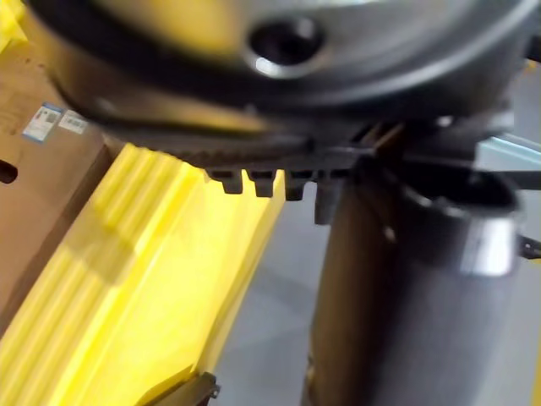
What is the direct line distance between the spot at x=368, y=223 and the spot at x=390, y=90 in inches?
1.0 inches
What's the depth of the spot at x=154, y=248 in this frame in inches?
6.7 inches
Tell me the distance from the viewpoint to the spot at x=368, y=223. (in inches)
2.1 inches
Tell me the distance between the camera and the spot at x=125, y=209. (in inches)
6.5 inches
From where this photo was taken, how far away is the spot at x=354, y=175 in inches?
2.4 inches
